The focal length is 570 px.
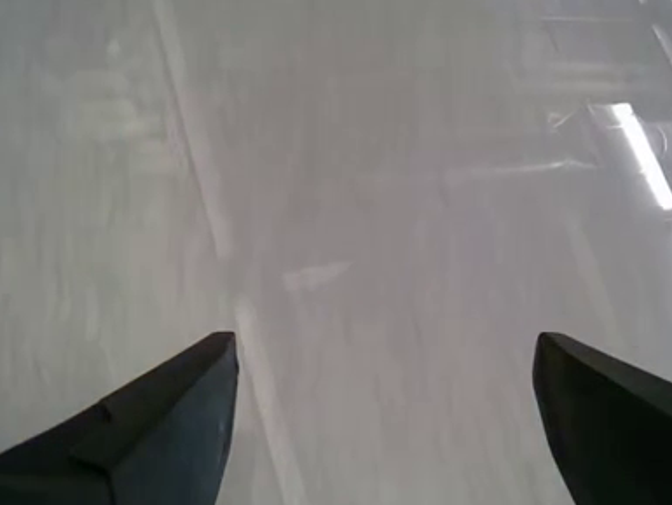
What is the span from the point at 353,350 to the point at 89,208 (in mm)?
102

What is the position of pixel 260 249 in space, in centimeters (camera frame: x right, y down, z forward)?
(-2.7, -0.1, 20.4)

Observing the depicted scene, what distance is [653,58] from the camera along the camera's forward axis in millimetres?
367

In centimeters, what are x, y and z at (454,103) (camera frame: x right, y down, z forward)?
(5.6, -7.1, 27.3)

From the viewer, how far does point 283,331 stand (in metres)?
0.20

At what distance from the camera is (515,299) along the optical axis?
0.807 feet

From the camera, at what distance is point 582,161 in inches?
11.76

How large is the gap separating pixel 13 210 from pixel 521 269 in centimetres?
20.0

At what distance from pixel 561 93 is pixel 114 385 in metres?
0.27

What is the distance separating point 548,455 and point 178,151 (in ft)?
0.60

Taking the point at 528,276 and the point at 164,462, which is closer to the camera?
the point at 164,462

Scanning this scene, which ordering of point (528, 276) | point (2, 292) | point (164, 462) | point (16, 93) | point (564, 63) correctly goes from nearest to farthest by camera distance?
point (164, 462) → point (2, 292) → point (16, 93) → point (528, 276) → point (564, 63)

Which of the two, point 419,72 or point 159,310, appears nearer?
point 159,310

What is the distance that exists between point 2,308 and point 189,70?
0.362ft

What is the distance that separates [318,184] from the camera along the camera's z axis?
8.83 inches

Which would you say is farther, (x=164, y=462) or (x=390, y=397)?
(x=390, y=397)

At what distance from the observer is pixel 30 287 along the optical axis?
16.7cm

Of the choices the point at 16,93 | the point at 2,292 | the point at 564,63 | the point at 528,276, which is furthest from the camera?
the point at 564,63

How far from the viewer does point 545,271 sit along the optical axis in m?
0.26

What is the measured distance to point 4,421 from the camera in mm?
153

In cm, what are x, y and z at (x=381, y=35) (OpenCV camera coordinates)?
(2.1, -10.2, 26.9)

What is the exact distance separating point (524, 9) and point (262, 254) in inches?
8.96

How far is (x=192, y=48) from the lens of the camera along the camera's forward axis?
22.2cm
